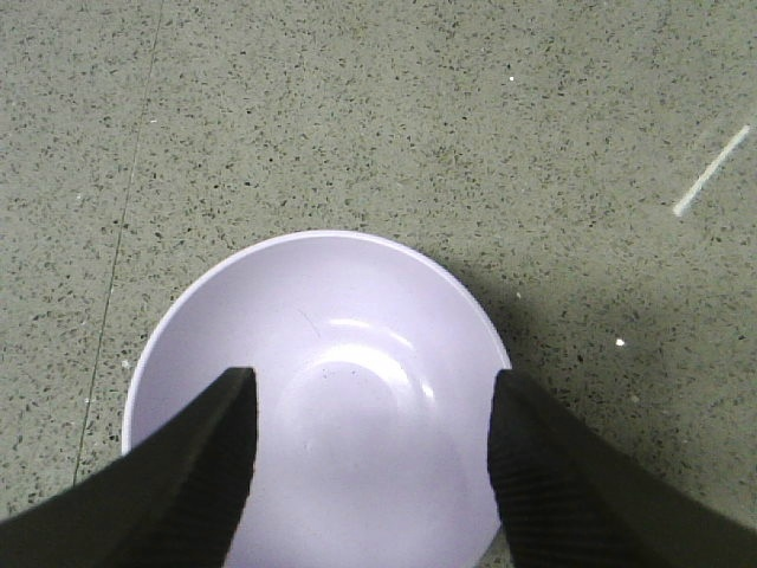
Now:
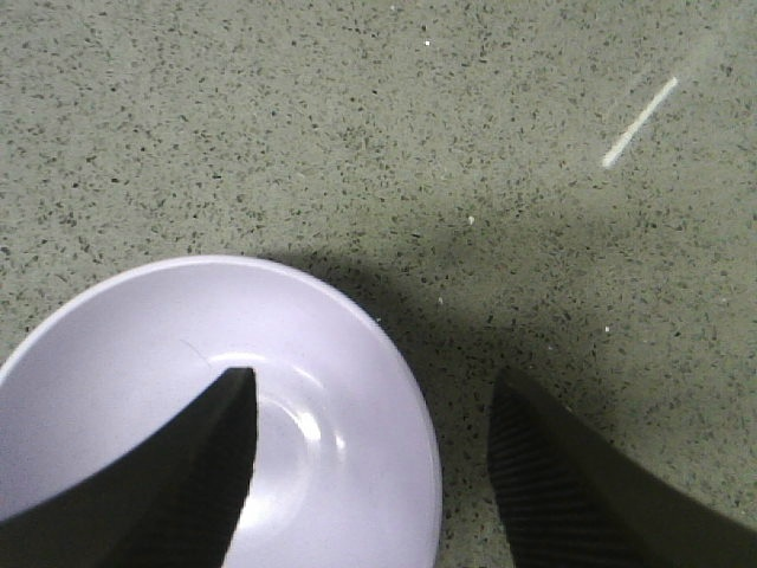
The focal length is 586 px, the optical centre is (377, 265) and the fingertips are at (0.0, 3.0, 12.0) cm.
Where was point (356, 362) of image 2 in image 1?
[449, 331]
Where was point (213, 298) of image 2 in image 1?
[329, 270]
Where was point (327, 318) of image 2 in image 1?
[425, 289]
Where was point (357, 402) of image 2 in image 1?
[447, 365]
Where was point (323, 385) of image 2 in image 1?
[416, 352]
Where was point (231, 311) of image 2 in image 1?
[341, 284]
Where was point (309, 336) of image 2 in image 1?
[407, 307]
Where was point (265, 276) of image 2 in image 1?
[376, 250]
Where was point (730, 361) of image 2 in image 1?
out of view
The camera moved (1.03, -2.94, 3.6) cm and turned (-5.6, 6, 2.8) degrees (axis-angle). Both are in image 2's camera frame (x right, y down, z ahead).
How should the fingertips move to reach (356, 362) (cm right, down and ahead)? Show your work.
In image 1: (449, 331)
Lens distortion: small
With the camera's turn undone = (449, 331) rotated by (5.6, -6, -2.8) degrees = (389, 271)
Shift in y = 271 - 362 = -91 px
Pixels from centre = 271 - 265 = 6 px
Depth = (focal length * move down - pixels from centre * move ahead) / shift = (586 * (-2.94) - 6 * 3.6) / (-91) = (-1722.84 - 21.6) / (-91) = -1744.44 / (-91) = 19.2 cm
Right of the camera = (x - centre x) * depth / focal length = (356 - 377) * 19.2 / 586 = -0.7 cm
Down from the camera = (y - centre y) * depth / focal length = (362 - 265) * 19.2 / 586 = 3.2 cm
From the fingertips = (right, down, depth) - fingertips = (-0.7, 3.2, 19.2) - (0.0, 3.0, 12.0) = (-0.7, 0.2, 7.2) cm
Between the fingers? no
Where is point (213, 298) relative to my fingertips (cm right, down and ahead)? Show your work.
In image 1: (329, 270)
Lens distortion: small
With the camera's turn undone = (329, 270) rotated by (5.6, -6, -2.8) degrees = (265, 216)
Shift in y = 216 - 298 = -82 px
Pixels from centre = 216 - 265 = -49 px
Depth = (focal length * move down - pixels from centre * move ahead) / shift = (586 * (-2.94) - (-49) * 3.6) / (-82) = (-1722.84 - (-176.4)) / (-82) = -1546.44 / (-82) = 18.9 cm
Right of the camera = (x - centre x) * depth / focal length = (213 - 377) * 18.9 / 586 = -5.3 cm
Down from the camera = (y - centre y) * depth / focal length = (298 - 265) * 18.9 / 586 = 1.1 cm
From the fingertips = (right, down, depth) - fingertips = (-5.3, 1.1, 18.9) - (0.0, 3.0, 12.0) = (-5.3, -1.9, 6.9) cm
Between the fingers? no
